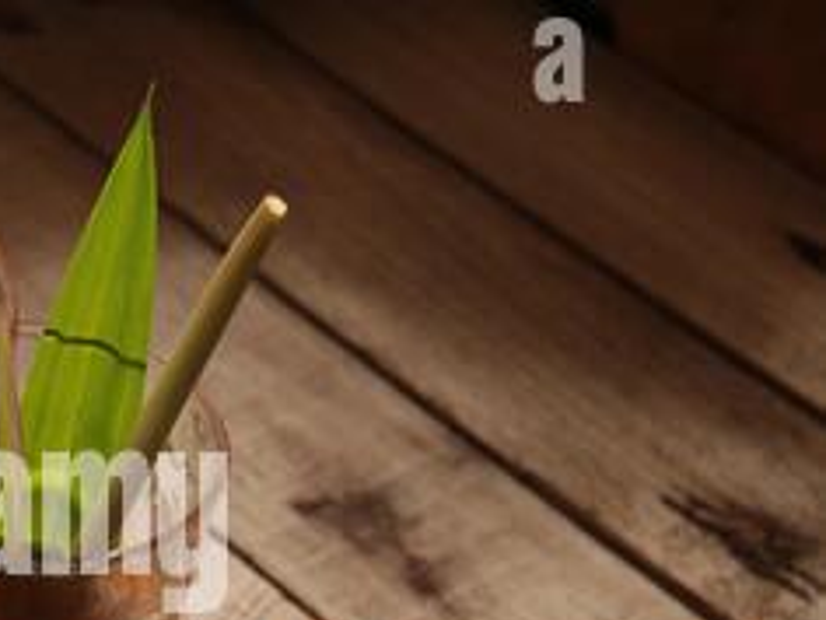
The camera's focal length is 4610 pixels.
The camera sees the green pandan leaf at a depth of 94.0 centimeters.
